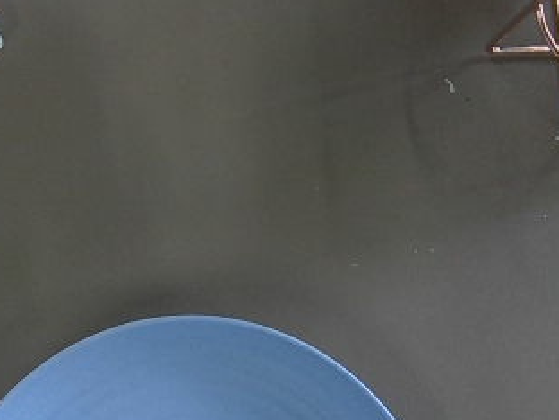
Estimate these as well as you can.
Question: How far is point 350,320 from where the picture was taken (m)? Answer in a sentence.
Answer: The distance from the camera to point 350,320 is 0.408 m.

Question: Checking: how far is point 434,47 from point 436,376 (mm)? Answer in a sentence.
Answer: Point 434,47 and point 436,376 are 166 mm apart.

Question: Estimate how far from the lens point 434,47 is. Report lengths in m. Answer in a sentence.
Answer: The estimated depth of point 434,47 from the camera is 0.444 m.

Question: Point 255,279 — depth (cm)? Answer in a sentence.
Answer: Measured from the camera, point 255,279 is 40.4 cm away.

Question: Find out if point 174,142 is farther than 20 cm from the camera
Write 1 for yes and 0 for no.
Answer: 1

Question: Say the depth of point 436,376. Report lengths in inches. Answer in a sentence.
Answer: The distance from the camera to point 436,376 is 16.1 in.

